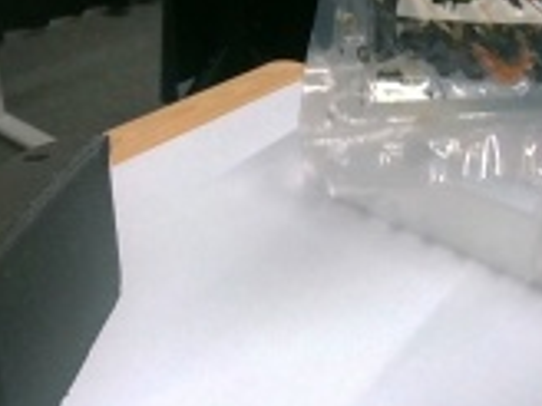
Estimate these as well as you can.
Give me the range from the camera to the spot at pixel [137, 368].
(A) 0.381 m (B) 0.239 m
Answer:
A
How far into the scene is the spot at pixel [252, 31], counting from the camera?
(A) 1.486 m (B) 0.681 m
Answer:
A
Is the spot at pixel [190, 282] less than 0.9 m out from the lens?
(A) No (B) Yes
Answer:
B
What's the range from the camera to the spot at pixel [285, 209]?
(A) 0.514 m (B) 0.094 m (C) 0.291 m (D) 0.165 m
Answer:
A
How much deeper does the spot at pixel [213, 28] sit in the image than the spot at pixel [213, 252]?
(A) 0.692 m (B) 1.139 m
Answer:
B
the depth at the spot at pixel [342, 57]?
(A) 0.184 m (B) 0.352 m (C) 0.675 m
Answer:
B
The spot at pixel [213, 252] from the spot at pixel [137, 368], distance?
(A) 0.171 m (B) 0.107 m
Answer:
B
